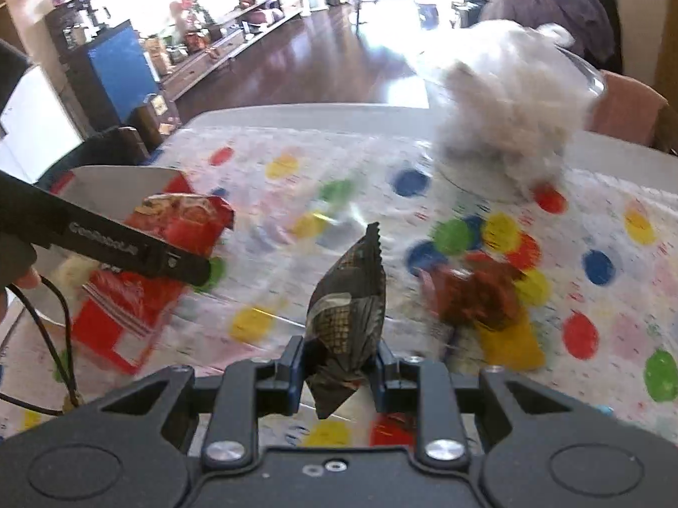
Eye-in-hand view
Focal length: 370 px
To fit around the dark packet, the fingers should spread 24 millimeters.
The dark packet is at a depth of 112 millimeters.
